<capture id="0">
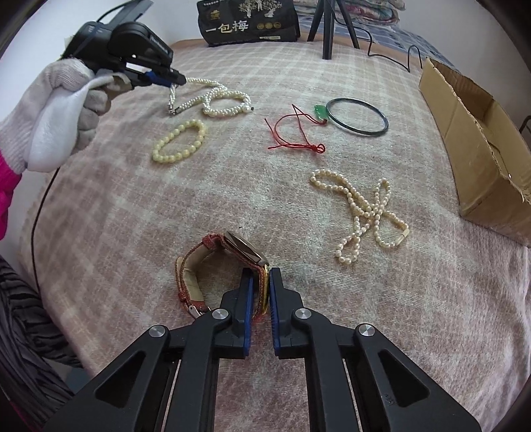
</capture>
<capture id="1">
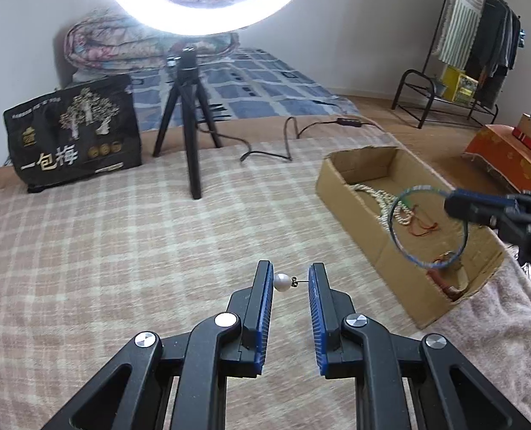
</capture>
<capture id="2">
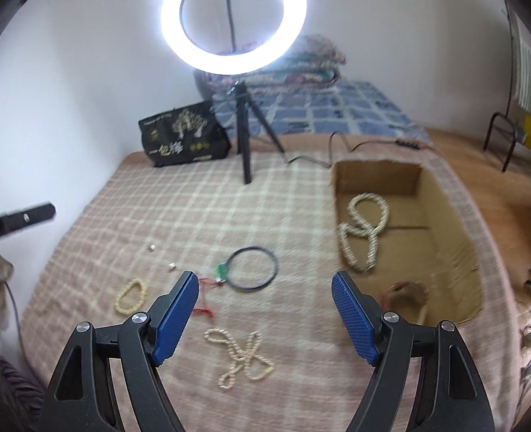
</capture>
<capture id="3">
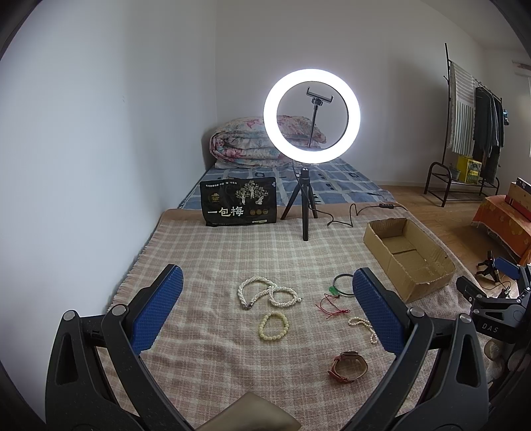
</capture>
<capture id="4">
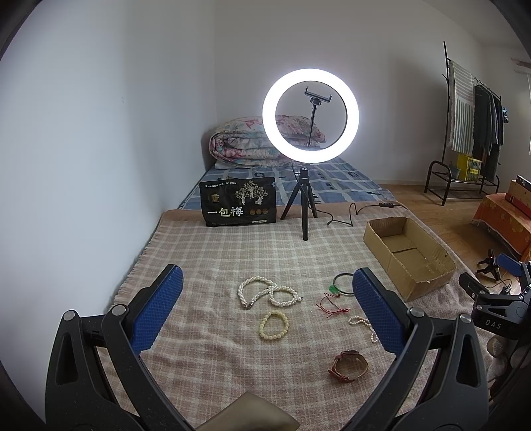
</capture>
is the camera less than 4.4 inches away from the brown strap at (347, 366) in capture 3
No.
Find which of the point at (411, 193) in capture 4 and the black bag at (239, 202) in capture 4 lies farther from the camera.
point at (411, 193) in capture 4
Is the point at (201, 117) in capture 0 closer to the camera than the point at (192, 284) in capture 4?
Yes.
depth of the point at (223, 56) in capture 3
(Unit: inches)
52.1
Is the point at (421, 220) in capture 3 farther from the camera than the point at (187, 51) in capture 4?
Yes.
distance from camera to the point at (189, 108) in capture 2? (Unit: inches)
17.2
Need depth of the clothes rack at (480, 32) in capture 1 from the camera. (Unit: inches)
45.9
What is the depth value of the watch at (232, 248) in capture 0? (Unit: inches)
4.7
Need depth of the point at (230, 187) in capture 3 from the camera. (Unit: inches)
24.2
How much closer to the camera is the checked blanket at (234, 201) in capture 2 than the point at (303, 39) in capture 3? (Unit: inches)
34.6
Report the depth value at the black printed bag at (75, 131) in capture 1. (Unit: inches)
12.0
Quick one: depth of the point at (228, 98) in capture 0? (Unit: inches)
8.9
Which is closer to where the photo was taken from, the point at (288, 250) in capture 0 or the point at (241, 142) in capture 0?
point at (288, 250) in capture 0
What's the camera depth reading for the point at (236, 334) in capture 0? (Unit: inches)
2.7
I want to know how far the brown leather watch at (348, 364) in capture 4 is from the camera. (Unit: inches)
9.6
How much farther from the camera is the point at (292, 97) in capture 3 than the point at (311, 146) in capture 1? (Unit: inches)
40.8
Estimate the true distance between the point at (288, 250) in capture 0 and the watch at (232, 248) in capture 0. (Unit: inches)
1.4
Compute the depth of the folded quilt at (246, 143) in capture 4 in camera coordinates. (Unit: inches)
48.3
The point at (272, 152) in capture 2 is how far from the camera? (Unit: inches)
19.3
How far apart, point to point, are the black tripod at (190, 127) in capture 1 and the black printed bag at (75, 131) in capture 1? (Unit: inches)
7.4
